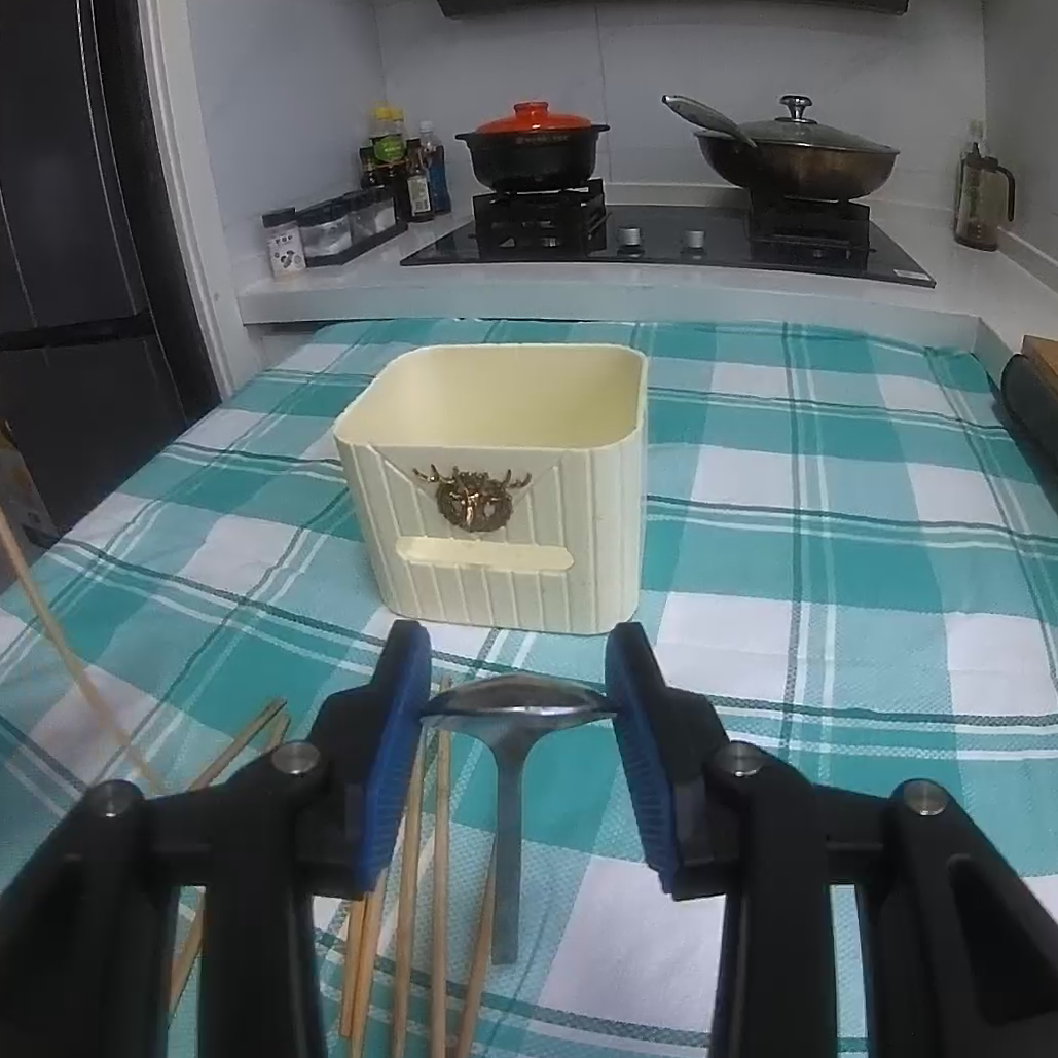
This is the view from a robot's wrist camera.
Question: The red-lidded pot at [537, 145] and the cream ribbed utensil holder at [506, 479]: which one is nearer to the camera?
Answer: cream ribbed utensil holder

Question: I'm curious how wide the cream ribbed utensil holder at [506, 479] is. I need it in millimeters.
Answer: 150

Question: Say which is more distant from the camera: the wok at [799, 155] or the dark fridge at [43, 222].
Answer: dark fridge

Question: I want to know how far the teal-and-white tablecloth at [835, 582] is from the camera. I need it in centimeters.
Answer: 35.0

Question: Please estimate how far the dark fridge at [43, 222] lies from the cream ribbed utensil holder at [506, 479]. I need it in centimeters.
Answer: 113.7

